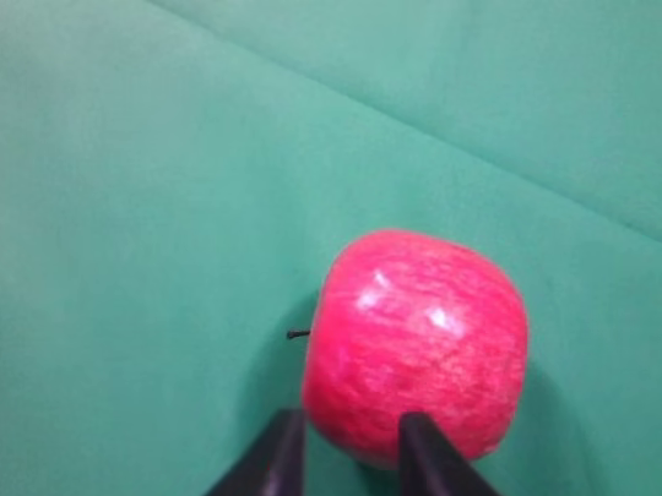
Let's figure out how wide the apple @ (419, 327) is. I need it in m.
0.065
